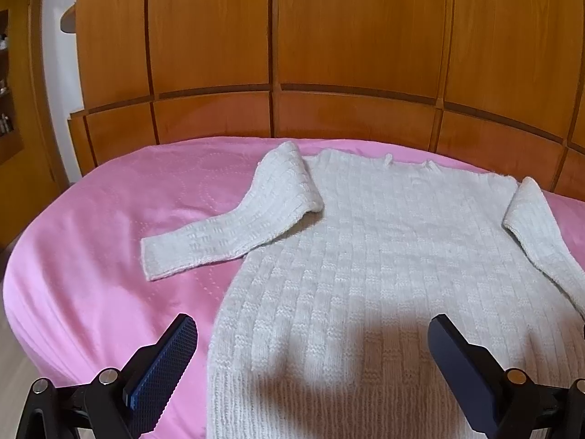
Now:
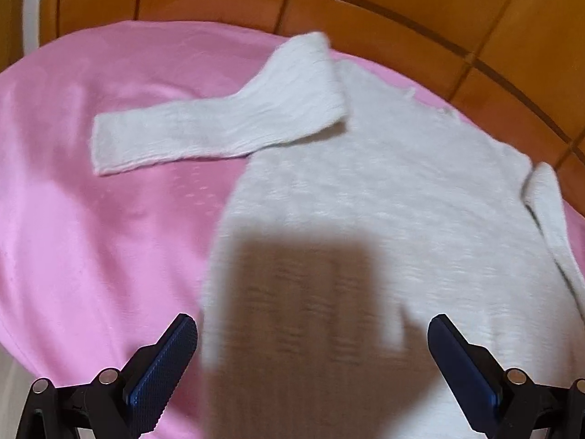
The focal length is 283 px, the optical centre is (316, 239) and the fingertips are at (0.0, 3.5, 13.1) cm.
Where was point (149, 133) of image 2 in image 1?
[178, 250]
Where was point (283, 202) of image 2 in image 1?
[262, 285]
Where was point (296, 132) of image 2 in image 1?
[274, 232]
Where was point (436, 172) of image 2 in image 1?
[402, 230]
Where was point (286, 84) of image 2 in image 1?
[267, 194]
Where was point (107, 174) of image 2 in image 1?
[154, 280]
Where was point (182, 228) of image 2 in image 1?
[201, 308]
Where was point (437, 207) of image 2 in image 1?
[397, 261]
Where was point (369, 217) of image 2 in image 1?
[327, 284]
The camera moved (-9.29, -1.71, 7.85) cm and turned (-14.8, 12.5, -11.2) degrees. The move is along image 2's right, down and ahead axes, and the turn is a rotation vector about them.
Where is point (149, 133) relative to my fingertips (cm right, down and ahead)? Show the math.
Match in image 1: (178, 250)
Lens distortion: too large to triangulate
Depth by eye ≈ 18.7 cm
Right of the camera ≈ -13.4 cm
Down from the camera ≈ -8.5 cm
Offset = (right, down, depth) − fingertips = (-13.4, -8.5, 18.7) − (0.0, 3.5, 13.1) = (-13.4, -12.0, 5.6) cm
Between the fingers? no
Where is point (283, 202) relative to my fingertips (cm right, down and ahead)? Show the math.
Match in image 1: (262, 285)
Lens distortion: small
With the camera's turn undone = (262, 285) rotated by (14.8, -12.5, 11.2) degrees = (193, 194)
Parallax in x = 193 − 283 = -90 px
Pixels from centre = 193 − 316 = -123 px
Depth = (focal length × move right − pixels from centre × move ahead) / parallax = (283 × (-9.29) − (-123) × 7.85) / (-90) = (-2629.07 − (-965.55)) / (-90) = -1663.52 / (-90) = 18.5 cm
Right of the camera = (x − centre x) × depth / focal length = (283 − 316) × 18.5 / 283 = -2.2 cm
Down from the camera = (y − centre y) × depth / focal length = (202 − 239) × 18.5 / 283 = -2.4 cm
Offset = (right, down, depth) − fingertips = (-2.2, -2.4, 18.5) − (0.0, 3.5, 13.1) = (-2.2, -5.9, 5.4) cm
Between the fingers? no
